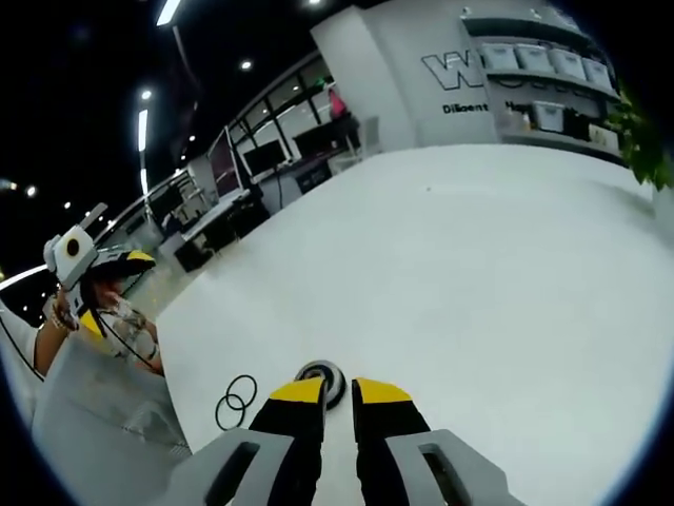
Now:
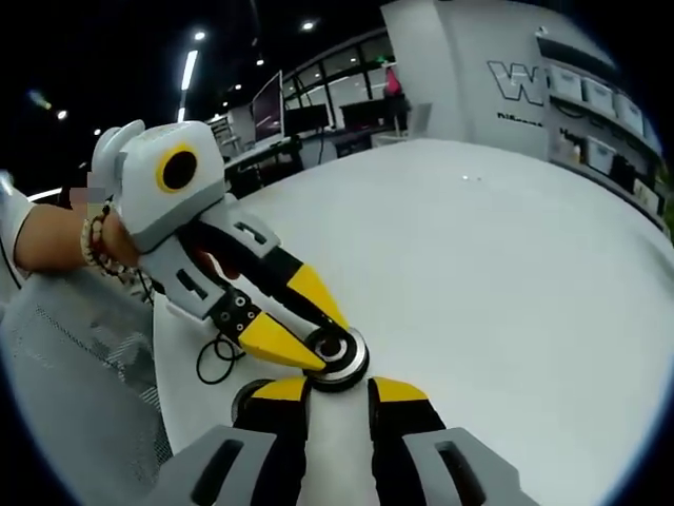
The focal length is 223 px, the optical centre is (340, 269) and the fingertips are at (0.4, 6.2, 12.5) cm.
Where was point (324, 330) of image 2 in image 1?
[307, 369]
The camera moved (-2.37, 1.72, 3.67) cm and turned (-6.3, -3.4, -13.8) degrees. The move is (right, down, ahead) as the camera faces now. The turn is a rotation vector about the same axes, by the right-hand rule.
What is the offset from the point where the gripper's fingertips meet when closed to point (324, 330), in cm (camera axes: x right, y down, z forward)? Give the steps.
In image 1: (307, 369)
Lens distortion: too large to triangulate
Depth ≈ 13.7 cm
Right of the camera ≈ -1.0 cm
Down from the camera ≈ 3.9 cm
From the fingertips = (right, down, depth) - fingertips = (-1.0, 3.9, 13.7) - (0.4, 6.2, 12.5) = (-1.4, -2.3, 1.2) cm
Between the fingers? no
